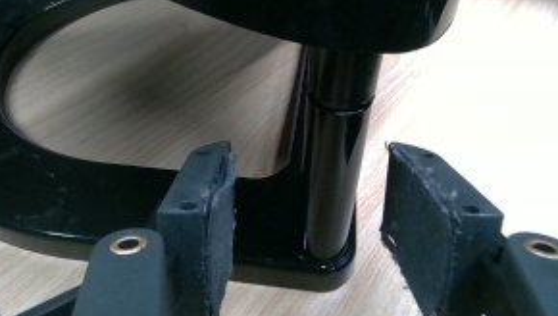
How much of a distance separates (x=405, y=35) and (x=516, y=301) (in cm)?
5.1

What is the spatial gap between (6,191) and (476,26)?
287mm

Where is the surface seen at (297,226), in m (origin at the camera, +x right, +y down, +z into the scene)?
(0.006, 0.024, 0.145)

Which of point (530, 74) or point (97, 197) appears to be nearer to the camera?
point (97, 197)

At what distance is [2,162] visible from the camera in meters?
0.168

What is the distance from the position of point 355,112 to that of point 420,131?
0.133 meters

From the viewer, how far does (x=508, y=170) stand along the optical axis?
19.1 centimetres

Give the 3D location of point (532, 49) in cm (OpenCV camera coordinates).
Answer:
(16.0, -6.9, 26.5)

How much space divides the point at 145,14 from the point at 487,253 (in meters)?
0.273

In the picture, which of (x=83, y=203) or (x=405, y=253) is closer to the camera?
(x=405, y=253)

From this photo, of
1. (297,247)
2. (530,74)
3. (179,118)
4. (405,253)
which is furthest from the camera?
(530,74)

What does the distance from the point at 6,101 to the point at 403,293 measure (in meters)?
0.216

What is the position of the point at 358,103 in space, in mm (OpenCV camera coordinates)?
(16, -11, 85)

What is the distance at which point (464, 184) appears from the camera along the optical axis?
0.082 meters

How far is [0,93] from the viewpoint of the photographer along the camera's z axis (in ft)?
0.700

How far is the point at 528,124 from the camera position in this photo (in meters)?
0.214

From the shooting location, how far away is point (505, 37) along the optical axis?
27.4cm

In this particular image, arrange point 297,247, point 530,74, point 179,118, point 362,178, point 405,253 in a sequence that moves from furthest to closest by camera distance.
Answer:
point 530,74 > point 179,118 > point 362,178 > point 297,247 > point 405,253

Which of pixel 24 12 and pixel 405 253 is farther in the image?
pixel 24 12

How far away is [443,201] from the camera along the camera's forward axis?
0.077 metres

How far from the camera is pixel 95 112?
21.2cm

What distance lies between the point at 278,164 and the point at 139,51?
12.6 centimetres

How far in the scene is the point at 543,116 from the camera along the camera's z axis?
21.8 cm
